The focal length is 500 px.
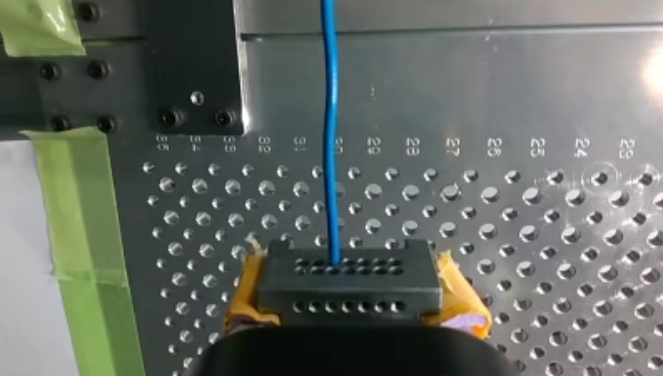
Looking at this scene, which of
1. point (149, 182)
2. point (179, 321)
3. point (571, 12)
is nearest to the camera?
point (571, 12)

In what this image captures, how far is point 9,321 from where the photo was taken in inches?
13.68

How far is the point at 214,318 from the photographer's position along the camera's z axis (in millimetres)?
312

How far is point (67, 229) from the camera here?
31.5cm

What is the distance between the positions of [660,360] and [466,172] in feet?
0.48

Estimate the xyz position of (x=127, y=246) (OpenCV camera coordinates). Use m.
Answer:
(-0.125, 0.036, 0.310)

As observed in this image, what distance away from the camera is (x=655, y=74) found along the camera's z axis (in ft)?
0.74

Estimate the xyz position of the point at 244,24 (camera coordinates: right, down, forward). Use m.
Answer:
(-0.044, -0.083, 0.258)

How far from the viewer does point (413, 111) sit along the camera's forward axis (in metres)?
0.25

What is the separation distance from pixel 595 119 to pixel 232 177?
187mm

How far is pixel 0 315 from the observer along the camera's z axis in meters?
0.35

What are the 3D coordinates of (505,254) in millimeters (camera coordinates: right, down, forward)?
(92, 35, 264)

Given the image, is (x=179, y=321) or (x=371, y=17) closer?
(x=371, y=17)

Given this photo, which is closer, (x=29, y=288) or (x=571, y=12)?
(x=571, y=12)

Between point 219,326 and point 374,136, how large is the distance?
0.510ft

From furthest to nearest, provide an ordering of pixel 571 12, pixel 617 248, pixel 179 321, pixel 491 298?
pixel 179 321 → pixel 491 298 → pixel 617 248 → pixel 571 12

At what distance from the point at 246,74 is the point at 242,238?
93 mm

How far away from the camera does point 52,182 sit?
30.7cm

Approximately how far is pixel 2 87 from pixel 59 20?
0.199 feet

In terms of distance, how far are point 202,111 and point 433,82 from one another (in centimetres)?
12.1

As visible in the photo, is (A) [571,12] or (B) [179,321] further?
(B) [179,321]

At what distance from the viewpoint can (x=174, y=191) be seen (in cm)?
29.3

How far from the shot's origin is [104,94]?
0.933 ft
